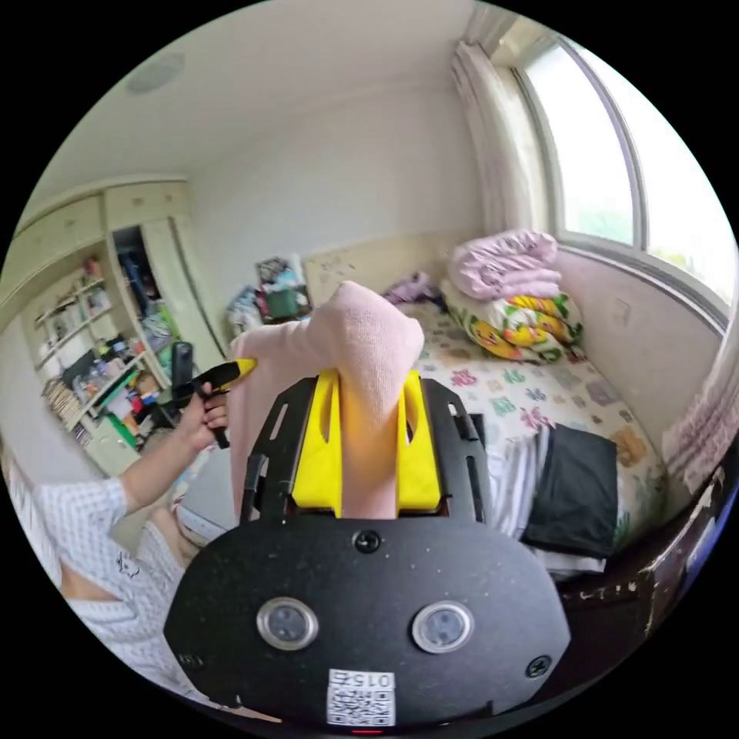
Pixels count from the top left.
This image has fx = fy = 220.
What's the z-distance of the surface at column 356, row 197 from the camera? roughly 93.8 inches
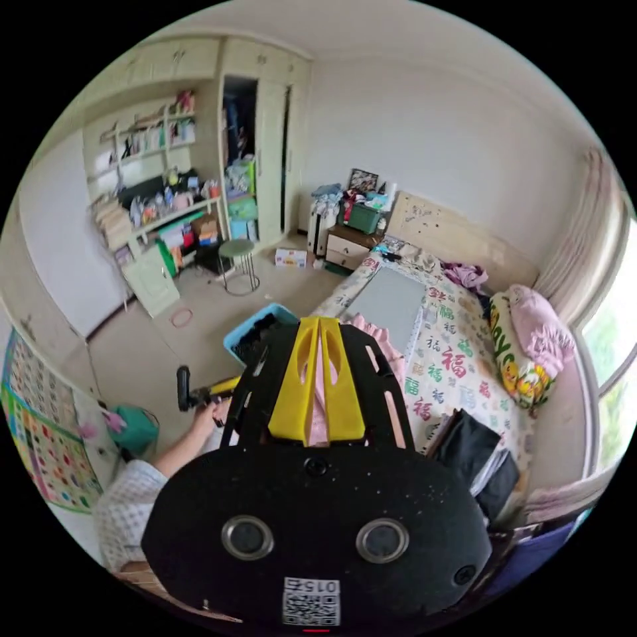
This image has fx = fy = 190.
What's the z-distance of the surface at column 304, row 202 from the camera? roughly 129.3 inches
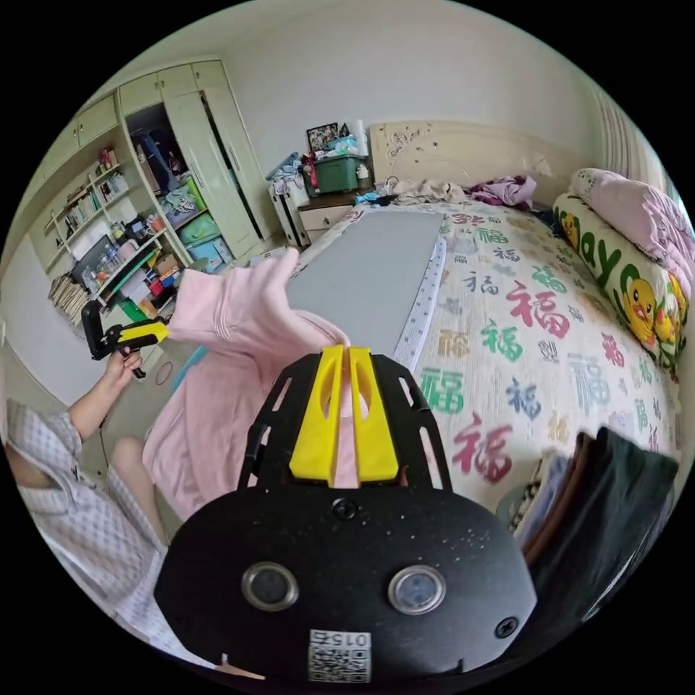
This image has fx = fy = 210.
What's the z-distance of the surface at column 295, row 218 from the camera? roughly 85.9 inches
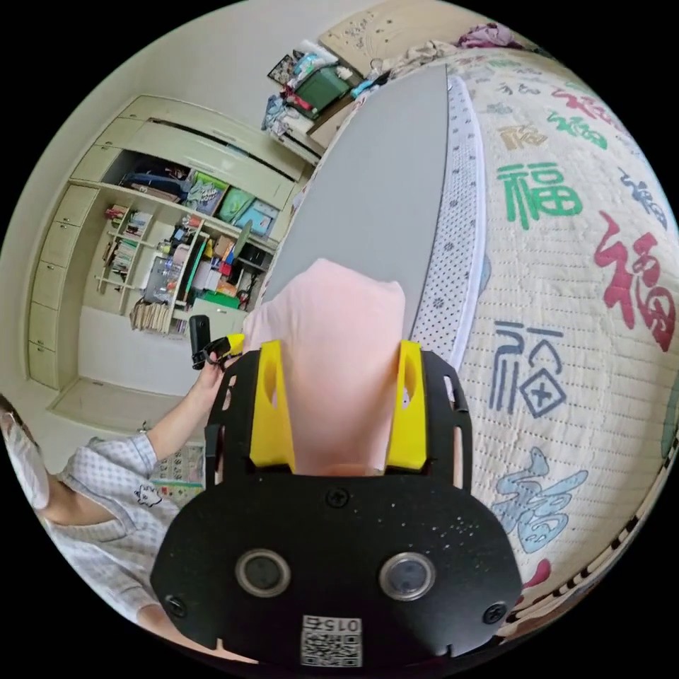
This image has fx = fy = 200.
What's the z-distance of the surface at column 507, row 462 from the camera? roughly 6.7 inches
